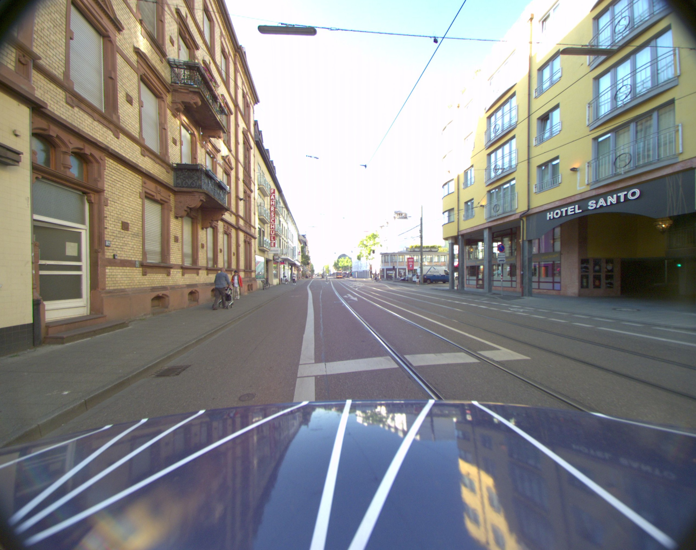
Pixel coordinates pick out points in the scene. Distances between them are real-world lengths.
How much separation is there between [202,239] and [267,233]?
15.3 m

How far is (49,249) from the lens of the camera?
17.4 ft

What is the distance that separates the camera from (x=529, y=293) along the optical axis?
14.9 m

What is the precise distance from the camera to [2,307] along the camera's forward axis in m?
4.09

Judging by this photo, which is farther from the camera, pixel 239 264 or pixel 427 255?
pixel 427 255

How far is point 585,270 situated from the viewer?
48.0ft

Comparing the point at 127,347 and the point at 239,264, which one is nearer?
the point at 127,347

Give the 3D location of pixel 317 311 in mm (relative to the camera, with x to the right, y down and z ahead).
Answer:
(-1444, 1528, 11049)

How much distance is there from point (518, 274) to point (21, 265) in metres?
23.9

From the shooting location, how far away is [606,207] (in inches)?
421

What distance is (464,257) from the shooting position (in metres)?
21.8

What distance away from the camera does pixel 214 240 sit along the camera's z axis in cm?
1310

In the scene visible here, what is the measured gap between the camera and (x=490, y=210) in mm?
17829

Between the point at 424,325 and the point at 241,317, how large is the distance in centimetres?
687

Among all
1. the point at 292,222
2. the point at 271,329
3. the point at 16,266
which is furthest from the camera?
the point at 292,222

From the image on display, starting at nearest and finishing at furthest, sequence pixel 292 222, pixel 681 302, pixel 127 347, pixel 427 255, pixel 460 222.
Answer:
pixel 127 347
pixel 681 302
pixel 460 222
pixel 292 222
pixel 427 255

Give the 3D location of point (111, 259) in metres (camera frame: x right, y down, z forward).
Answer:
(-6.29, -0.48, 6.47)

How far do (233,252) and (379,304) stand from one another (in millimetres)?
9999

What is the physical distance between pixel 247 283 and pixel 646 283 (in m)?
33.6

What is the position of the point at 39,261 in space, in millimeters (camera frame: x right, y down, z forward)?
(-6440, -334, 5080)

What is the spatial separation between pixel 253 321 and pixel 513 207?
1671 centimetres

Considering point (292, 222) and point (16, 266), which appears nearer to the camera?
point (16, 266)

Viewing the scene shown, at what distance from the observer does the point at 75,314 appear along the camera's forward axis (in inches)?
226
